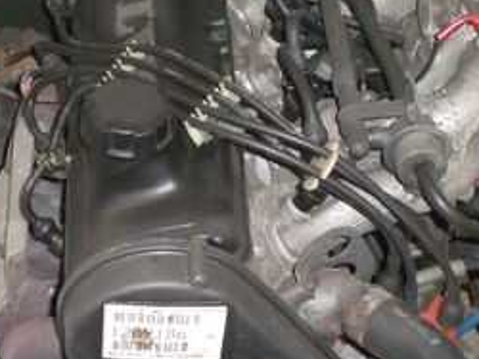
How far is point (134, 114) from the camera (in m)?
1.033
